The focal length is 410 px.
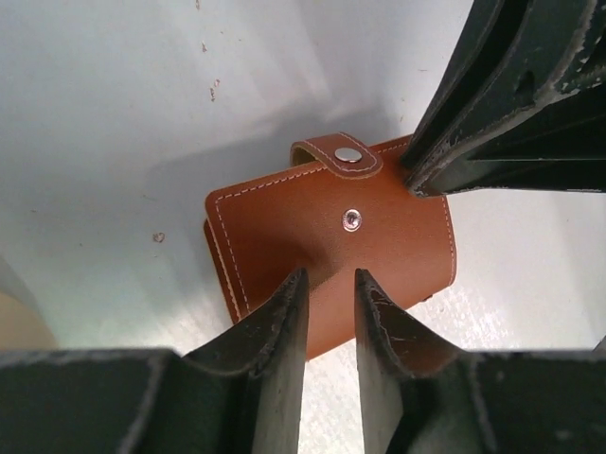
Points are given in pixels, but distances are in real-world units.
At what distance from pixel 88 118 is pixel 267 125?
0.204 feet

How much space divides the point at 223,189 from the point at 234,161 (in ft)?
0.084

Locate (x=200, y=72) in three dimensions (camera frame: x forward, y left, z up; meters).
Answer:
(0.151, 0.037, 0.057)

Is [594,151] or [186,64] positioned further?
[186,64]

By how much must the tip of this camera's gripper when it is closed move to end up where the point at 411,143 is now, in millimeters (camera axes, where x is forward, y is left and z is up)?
(5, -32, 51)

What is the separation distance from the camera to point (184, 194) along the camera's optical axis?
15.5cm

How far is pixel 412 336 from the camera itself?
3.26 inches

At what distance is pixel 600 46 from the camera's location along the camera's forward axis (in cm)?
8.0

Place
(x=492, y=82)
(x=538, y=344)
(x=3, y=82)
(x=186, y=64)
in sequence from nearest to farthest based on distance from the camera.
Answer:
(x=492, y=82) < (x=3, y=82) < (x=186, y=64) < (x=538, y=344)

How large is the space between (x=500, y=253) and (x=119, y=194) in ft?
0.666

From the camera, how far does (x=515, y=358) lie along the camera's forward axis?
3.2 cm

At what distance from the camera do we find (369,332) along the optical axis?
0.285 feet

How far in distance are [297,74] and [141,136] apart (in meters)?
0.066

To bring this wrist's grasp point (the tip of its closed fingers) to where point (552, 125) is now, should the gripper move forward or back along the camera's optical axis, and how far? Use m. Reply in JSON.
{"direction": "back", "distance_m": 0.034}

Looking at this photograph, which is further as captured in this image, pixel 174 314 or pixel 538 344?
pixel 538 344

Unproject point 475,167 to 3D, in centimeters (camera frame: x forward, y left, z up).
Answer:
(13.8, -6.1, 2.1)

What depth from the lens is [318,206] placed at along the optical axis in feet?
0.494

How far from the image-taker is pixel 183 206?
0.156 m

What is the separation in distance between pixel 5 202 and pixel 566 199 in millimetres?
293

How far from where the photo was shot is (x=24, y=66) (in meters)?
0.130

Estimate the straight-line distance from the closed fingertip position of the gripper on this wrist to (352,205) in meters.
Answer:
0.029

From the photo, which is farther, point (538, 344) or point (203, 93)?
point (538, 344)

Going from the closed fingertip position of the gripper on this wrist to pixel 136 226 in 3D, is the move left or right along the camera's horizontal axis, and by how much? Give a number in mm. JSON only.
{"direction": "left", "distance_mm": 69}

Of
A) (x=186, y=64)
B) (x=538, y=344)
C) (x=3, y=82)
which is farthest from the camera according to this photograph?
(x=538, y=344)

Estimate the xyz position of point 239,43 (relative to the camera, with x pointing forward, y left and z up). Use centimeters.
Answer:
(15.5, 2.4, 6.9)

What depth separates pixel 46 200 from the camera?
0.138 metres

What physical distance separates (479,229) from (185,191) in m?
0.160
